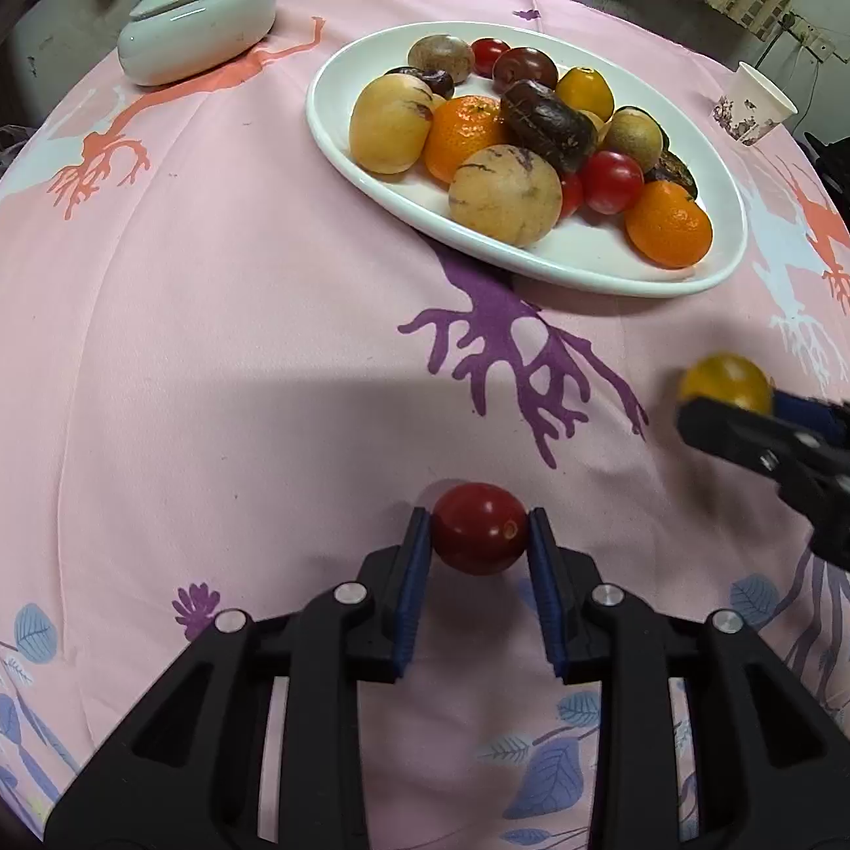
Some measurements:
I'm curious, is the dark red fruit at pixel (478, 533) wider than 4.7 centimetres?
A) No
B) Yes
A) No
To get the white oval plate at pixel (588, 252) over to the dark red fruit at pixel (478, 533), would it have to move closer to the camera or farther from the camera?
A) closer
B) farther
A) closer
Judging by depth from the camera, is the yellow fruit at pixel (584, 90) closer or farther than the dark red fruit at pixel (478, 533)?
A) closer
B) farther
B) farther
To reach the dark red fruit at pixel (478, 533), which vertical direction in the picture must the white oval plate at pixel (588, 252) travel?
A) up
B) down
B) down
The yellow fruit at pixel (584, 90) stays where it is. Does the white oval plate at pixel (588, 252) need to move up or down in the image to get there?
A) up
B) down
A) up
